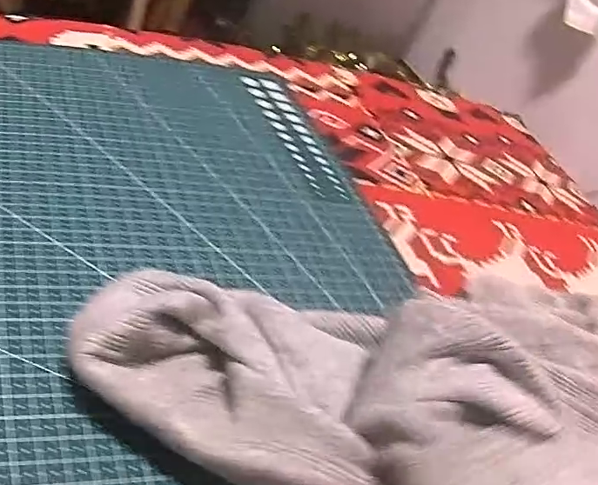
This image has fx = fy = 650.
is the surface at (187, 20) nearer to camera compared to the surface at (1, 228)
Return a boolean.
false
Give the pixel coordinates of a green cutting mat. If something is missing from the image, reply "N/A".
(71, 212)
